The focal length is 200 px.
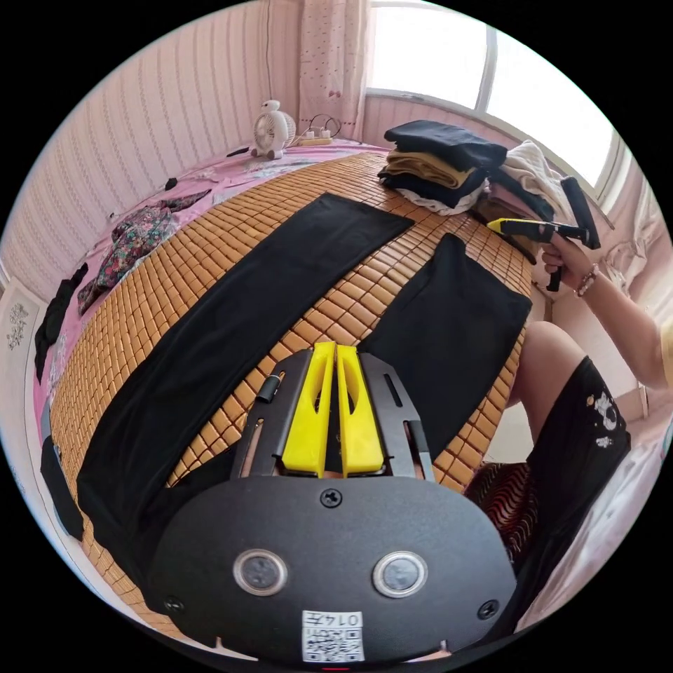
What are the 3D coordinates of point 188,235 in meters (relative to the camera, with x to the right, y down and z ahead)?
(-0.505, -0.355, 0.481)

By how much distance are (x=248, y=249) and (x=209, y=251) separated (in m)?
0.128

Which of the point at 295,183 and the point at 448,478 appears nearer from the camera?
the point at 448,478

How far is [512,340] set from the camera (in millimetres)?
332

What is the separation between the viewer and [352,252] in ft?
1.383

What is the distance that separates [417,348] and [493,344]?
177 millimetres

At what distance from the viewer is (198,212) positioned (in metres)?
0.550

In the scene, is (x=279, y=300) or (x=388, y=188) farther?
(x=388, y=188)

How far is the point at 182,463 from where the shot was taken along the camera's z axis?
0.226m

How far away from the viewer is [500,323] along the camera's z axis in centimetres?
34.8

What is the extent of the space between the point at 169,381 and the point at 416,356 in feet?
1.463

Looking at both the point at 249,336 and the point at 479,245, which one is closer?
the point at 249,336

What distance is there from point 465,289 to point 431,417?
29.7 centimetres

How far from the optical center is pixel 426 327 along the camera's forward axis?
0.338 meters

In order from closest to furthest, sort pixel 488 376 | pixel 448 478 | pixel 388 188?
pixel 448 478, pixel 488 376, pixel 388 188

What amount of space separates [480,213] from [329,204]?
55.7 cm

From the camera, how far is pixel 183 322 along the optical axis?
1.077ft

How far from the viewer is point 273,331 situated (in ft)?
1.093

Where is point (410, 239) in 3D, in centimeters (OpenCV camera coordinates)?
(18.3, -26.8, 45.2)

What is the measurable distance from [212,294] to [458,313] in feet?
1.693

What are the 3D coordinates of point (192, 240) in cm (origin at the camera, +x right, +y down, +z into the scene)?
(-46.4, -32.0, 46.6)

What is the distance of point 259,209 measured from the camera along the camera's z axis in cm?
52.1

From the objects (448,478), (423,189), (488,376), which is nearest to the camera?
(448,478)
